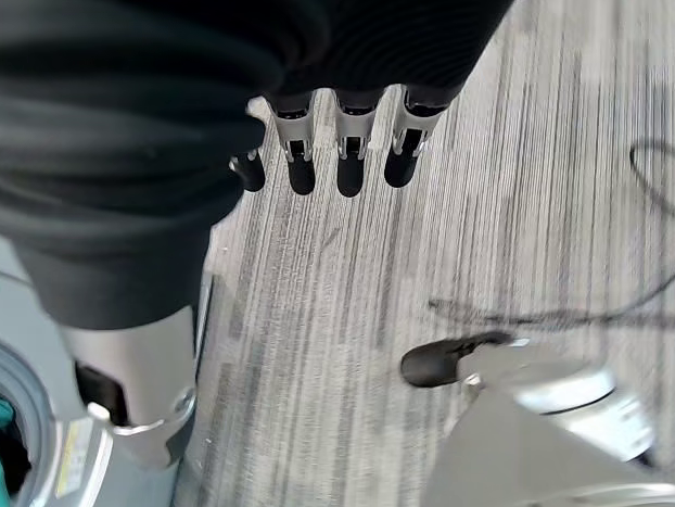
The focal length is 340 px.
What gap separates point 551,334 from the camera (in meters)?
0.539

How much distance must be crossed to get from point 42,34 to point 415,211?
0.609 m

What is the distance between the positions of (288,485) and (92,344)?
64.2 centimetres

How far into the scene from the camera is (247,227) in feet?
2.211

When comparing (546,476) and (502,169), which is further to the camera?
(502,169)

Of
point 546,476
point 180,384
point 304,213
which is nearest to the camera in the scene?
point 180,384

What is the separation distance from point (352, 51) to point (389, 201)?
0.572m

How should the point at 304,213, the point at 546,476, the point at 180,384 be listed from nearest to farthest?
the point at 180,384 < the point at 546,476 < the point at 304,213

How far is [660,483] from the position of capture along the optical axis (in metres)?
0.138

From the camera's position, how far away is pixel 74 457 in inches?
14.62

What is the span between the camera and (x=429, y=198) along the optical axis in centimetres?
61.8

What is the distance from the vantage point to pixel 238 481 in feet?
1.926

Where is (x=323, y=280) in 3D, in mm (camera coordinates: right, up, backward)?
(-26, -50, -621)

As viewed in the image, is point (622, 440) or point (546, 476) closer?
point (546, 476)

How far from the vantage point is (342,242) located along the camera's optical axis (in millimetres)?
628

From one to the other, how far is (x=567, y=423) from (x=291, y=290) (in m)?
0.468

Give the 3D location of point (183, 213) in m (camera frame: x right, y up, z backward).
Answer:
(-0.024, 0.006, -0.053)

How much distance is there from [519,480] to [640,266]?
1.769ft

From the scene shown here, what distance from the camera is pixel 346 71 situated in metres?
0.072

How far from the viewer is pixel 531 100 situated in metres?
0.622

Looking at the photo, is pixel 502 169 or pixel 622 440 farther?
pixel 502 169

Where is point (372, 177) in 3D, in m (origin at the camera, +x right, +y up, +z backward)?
(0.064, 0.139, -0.643)

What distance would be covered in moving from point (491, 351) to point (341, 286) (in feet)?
0.971
